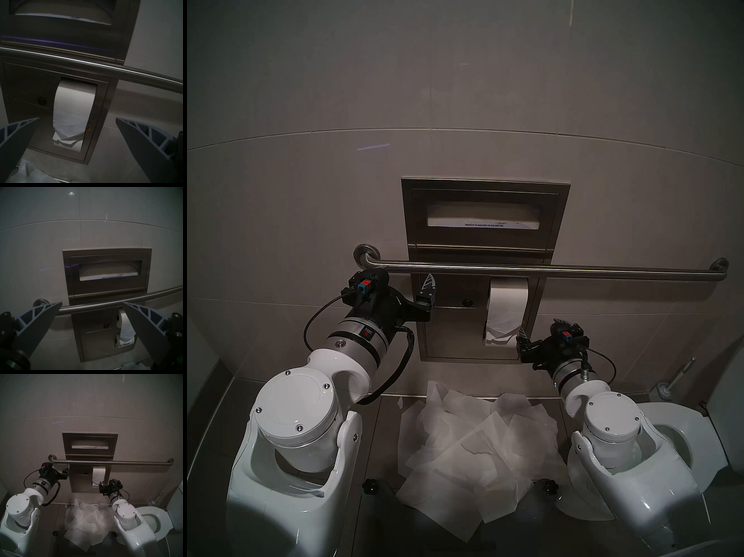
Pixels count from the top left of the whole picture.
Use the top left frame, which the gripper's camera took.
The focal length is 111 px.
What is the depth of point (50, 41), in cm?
32.8
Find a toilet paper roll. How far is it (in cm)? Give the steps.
Position in the image: (77, 118)
Edge pixels: (53, 109), (88, 118)
Span in the image = √((88 - 53)² + (118 - 109)²) = 36 px
Real span ≈ 11.7 cm
Distance from the camera = focal length · real span / span in the image = 111 · 11.7 / 36 = 36.1 cm
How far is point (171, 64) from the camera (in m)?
0.29
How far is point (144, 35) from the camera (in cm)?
27.9
